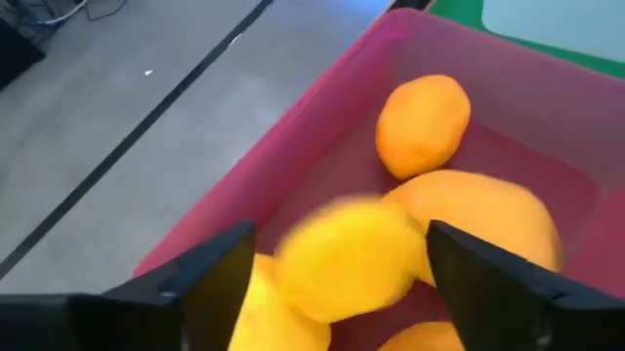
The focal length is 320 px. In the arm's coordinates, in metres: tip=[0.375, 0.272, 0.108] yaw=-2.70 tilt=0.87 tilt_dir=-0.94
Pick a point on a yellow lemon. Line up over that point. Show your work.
Yellow lemon: at (353, 258)
Spot straight below the gripper: (355, 257)
Error right in the image ≈ -0.002 m
Error up in the image ≈ 0.000 m
Image right, in the arm's axes = (cos(yaw), sin(yaw)) = (cos(-2.70), sin(-2.70)) = (-0.904, -0.427)
Image up, in the arm's axes = (-sin(yaw), cos(yaw)) = (0.427, -0.904)
Move = error right × image right + error up × image up = -0.002 × (-0.904, -0.427) + 0.000 × (0.427, -0.904) = (0.002, 0.001) m
Goal = tip + move = (0.375, 0.272) + (0.002, 0.001) = (0.377, 0.273) m
Length of the move = √(0.002² + 0.001²) = 0.002 m
Lined up before moving (within 0.02 m)? 0.002 < 0.02, so yes
